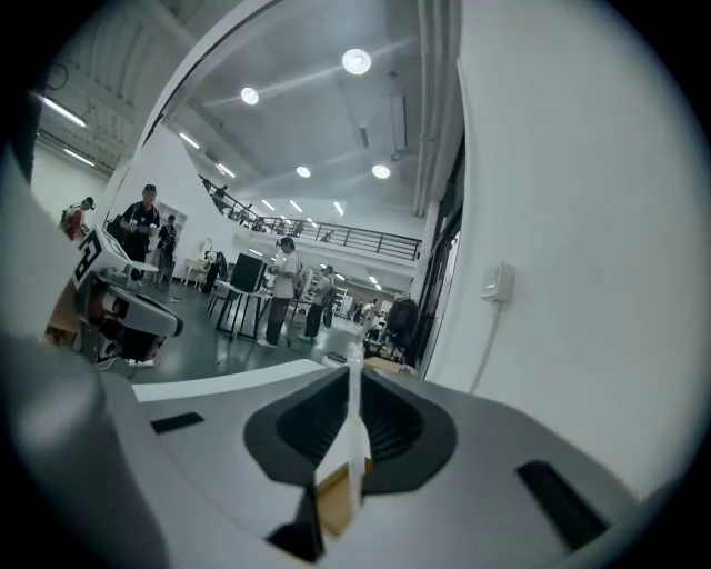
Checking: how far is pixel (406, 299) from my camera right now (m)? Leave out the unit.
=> 3.49
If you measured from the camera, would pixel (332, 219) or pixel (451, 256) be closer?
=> pixel (451, 256)
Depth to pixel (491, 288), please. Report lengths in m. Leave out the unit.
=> 0.33
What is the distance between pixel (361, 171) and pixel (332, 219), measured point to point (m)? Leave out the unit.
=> 2.48
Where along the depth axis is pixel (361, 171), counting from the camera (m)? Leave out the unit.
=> 5.39
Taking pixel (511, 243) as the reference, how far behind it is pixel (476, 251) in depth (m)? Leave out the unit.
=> 0.23
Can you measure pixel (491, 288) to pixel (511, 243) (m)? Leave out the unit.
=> 0.12
